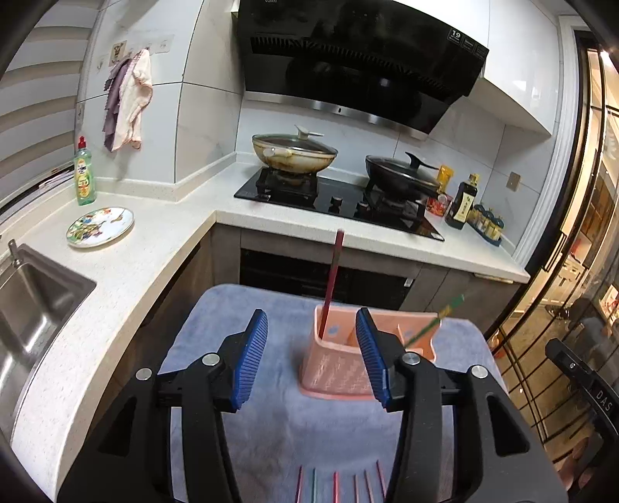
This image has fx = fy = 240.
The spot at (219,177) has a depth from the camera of 862 mm.
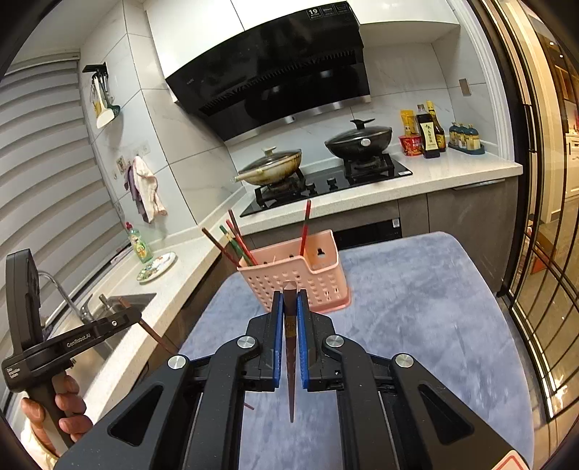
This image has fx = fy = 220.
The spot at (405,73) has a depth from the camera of 875 mm.
